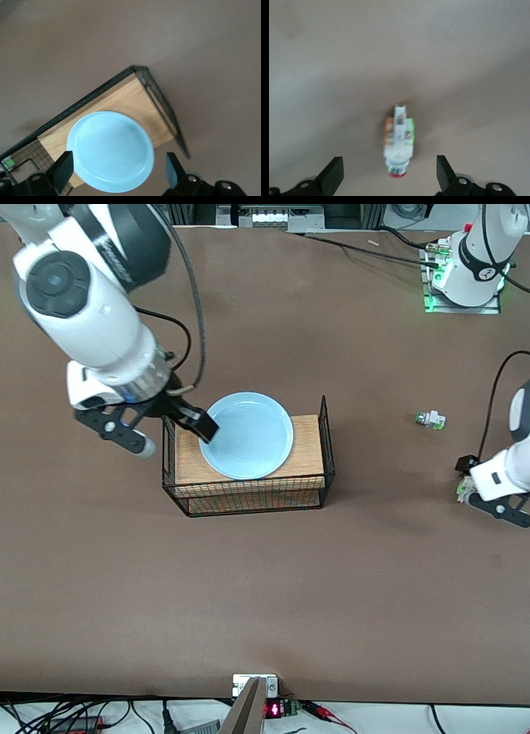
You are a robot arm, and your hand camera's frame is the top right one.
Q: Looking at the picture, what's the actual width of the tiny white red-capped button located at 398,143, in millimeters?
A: 33 millimeters.
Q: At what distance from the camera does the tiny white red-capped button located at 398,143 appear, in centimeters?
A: 17.0 centimeters.
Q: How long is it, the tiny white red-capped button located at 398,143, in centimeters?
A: 8.3 centimeters.
